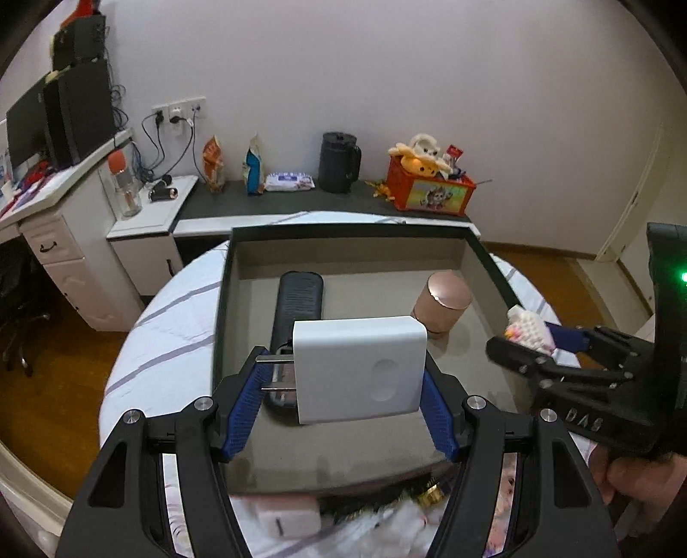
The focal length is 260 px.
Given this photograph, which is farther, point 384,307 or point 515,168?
point 515,168

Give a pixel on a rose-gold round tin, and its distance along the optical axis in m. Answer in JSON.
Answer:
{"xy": [442, 304], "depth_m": 0.216}

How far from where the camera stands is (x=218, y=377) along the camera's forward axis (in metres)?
0.159

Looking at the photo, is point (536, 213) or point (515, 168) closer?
point (515, 168)

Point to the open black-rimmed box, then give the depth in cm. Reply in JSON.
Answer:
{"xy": [344, 231], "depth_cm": 27.4}

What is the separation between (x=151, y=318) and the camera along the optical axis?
0.228 meters

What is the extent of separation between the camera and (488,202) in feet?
4.184

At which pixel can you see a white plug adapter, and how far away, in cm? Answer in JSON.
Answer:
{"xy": [359, 369], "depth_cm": 9.0}

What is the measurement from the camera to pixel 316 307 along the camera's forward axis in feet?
0.804

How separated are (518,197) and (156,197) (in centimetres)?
184.0

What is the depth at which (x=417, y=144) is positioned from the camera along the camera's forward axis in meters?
0.820

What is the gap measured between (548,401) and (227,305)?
231mm

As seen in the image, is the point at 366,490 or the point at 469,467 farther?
the point at 366,490

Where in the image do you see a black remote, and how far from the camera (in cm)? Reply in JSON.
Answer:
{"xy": [299, 296], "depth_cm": 25.1}

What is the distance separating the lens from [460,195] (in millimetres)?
952

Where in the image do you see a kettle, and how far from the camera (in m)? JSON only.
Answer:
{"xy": [339, 163], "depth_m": 0.902}

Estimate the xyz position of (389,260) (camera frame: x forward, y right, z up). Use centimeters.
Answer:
(30.8, 6.1, 2.6)

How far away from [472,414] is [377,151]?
1132mm

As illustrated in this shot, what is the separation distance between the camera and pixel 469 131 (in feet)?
3.132

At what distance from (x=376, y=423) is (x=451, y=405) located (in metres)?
0.140

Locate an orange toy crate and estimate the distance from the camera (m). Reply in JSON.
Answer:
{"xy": [430, 191], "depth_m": 0.929}

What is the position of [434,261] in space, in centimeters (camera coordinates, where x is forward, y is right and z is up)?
(32.0, 12.4, 2.6)

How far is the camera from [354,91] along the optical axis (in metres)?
0.814
